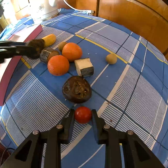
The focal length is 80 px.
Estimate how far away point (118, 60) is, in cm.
16.4
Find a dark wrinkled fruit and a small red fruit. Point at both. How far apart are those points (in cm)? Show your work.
Dark wrinkled fruit: at (77, 89), depth ≈ 11.8 cm
Small red fruit: at (83, 115), depth ≈ 10.6 cm
Difference in the image plane ≈ 3.7 cm
Depth difference = 11.8 - 10.6 = 1.2 cm
Distance = sqrt(difference in the image plane^2 + depth difference^2) = sqrt(3.7^2 + 1.2^2) = 3.9 cm
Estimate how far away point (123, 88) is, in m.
0.142
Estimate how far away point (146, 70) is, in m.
0.157
